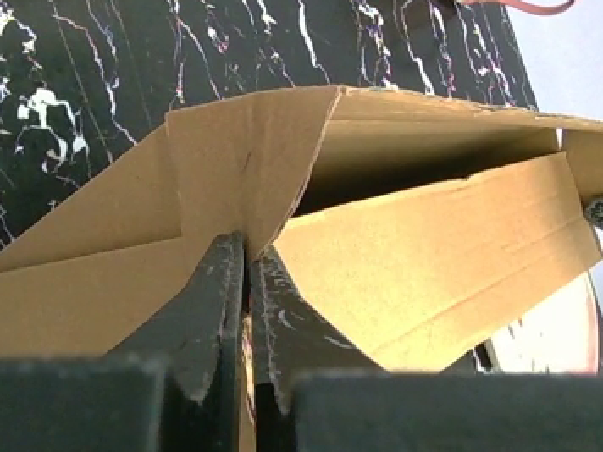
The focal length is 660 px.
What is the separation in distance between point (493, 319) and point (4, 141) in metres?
0.244

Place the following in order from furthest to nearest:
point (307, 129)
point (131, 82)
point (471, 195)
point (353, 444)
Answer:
point (131, 82) → point (471, 195) → point (307, 129) → point (353, 444)

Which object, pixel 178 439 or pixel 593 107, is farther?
pixel 593 107

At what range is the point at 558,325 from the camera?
67.3 centimetres

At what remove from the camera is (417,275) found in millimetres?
212

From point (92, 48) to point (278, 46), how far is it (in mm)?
152

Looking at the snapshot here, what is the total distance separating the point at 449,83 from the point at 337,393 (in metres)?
0.627

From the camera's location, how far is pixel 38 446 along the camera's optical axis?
32mm

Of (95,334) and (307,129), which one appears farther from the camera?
(95,334)

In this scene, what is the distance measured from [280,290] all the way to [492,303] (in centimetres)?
15.5

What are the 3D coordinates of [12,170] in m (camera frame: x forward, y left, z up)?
(0.323, 0.146, 0.028)

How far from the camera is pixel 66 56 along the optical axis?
13.91 inches

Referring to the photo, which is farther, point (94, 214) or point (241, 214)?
point (94, 214)

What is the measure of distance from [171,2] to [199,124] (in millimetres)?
288

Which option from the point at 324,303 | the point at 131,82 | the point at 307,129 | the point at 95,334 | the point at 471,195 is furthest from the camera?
the point at 131,82

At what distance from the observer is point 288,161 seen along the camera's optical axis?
13.3 centimetres

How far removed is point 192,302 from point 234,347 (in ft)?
0.061

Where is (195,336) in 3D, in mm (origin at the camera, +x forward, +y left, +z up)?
(88, 14, -14)

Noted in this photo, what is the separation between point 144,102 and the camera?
38.5 centimetres

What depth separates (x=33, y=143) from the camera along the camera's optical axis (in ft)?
1.093

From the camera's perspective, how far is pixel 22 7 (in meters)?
0.339

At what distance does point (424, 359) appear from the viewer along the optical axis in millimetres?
206

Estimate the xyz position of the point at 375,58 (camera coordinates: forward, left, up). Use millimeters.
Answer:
(553, -62, 142)
